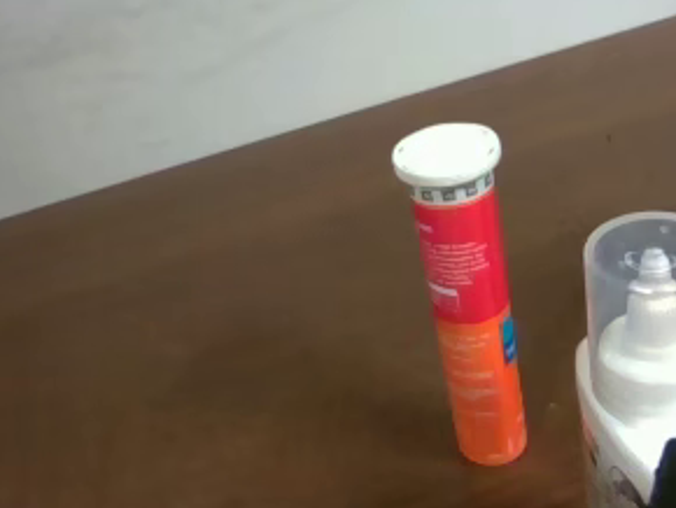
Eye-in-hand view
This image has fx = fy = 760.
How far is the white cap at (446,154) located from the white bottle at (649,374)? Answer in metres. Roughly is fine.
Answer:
Approximately 0.09 metres.
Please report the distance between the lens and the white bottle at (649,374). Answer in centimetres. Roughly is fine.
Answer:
Roughly 18 centimetres from the viewpoint.
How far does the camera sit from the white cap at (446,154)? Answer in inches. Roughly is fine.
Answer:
That's 9 inches.
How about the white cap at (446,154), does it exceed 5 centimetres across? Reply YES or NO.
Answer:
NO.
